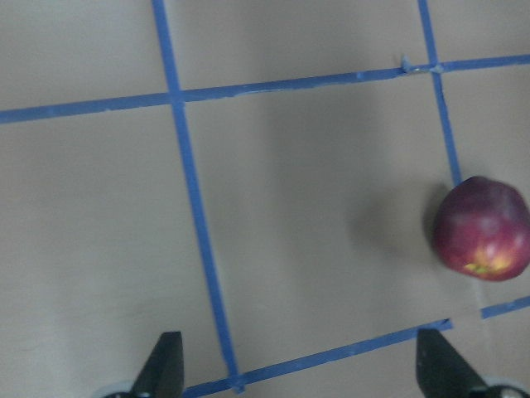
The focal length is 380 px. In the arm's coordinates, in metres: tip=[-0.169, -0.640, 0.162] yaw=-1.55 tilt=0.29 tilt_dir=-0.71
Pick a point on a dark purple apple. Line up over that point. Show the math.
Dark purple apple: at (481, 236)
Where the gripper would land: (246, 289)
Offset right in the picture ≈ 0.189 m
Offset up in the picture ≈ 0.041 m
Picture right, in the arm's axes = (cos(yaw), sin(yaw)) = (cos(-1.55), sin(-1.55)) = (0.021, -1.000)
Picture up, in the arm's axes = (-sin(yaw), cos(yaw)) = (1.000, 0.021)
Move = offset right · picture right + offset up · picture up = 0.189 · (0.021, -1.000) + 0.041 · (1.000, 0.021) = (0.045, -0.188) m
New position = tip + move = (-0.169, -0.640) + (0.045, -0.188) = (-0.124, -0.828) m
Length of the move = √(0.045² + (-0.188)²) = 0.193 m
Lined up to begin with (within 0.02 m)? 0.193 ≥ 0.02, so no
